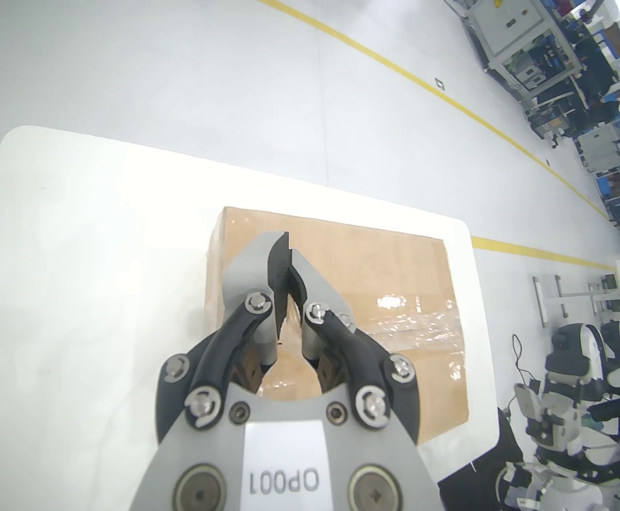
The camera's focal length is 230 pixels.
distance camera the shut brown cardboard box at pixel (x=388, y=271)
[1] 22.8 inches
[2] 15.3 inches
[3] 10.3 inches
3
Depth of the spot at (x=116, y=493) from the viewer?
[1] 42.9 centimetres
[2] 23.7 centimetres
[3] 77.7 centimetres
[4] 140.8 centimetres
2
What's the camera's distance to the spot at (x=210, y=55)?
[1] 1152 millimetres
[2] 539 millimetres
1
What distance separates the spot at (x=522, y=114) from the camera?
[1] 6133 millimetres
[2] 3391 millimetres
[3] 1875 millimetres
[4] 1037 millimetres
2
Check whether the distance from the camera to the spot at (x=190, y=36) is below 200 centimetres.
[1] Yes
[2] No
1
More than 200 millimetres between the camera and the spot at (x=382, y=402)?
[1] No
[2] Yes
1
